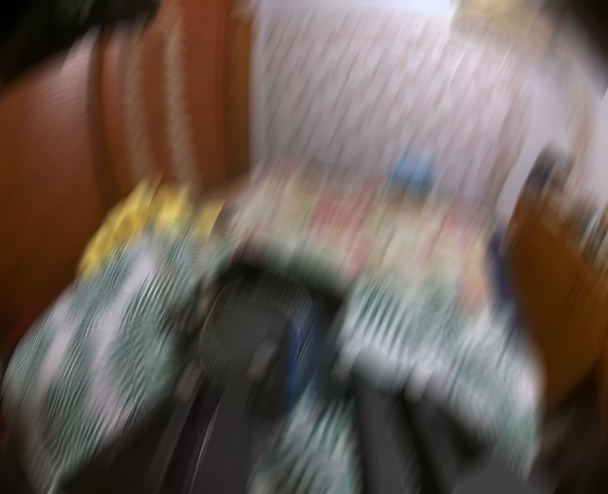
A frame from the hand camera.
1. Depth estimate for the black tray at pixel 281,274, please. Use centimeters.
approx. 24.2 centimeters
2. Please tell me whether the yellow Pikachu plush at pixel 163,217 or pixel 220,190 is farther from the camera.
pixel 220,190
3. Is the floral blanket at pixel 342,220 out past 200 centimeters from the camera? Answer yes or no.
no
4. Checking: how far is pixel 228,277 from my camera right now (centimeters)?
approx. 24.1 centimeters
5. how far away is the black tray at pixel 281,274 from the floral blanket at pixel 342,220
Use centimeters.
approx. 82.0 centimeters
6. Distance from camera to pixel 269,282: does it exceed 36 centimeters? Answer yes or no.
no
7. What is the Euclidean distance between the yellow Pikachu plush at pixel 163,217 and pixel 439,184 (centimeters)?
approx. 188.4 centimeters
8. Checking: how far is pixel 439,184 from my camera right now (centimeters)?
approx. 160.3 centimeters
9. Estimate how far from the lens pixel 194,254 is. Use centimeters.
approx. 33.8 centimeters
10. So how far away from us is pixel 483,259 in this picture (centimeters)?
approx. 81.2 centimeters
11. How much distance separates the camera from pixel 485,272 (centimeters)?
approx. 74.2 centimeters
